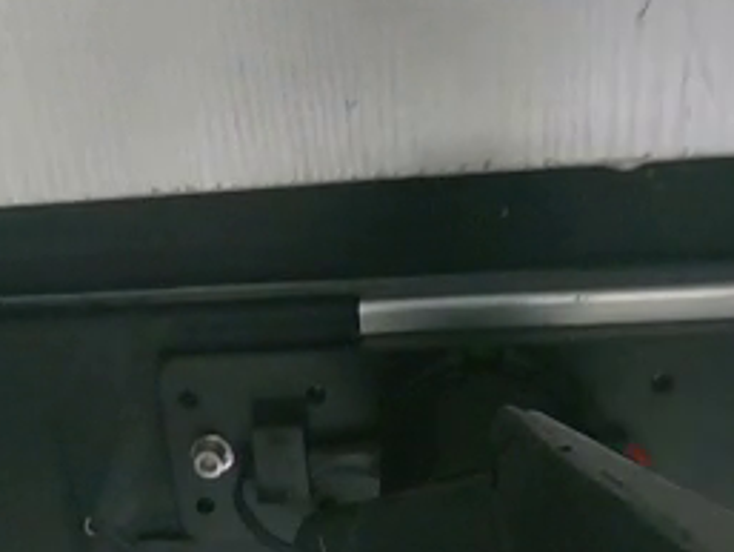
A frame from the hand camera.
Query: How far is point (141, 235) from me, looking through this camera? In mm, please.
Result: 340 mm
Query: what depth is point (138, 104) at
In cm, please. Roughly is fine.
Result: 32 cm
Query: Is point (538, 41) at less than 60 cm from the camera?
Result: yes
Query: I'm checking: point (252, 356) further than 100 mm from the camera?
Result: yes
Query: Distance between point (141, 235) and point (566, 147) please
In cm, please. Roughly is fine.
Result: 13 cm
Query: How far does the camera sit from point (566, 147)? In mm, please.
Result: 322 mm
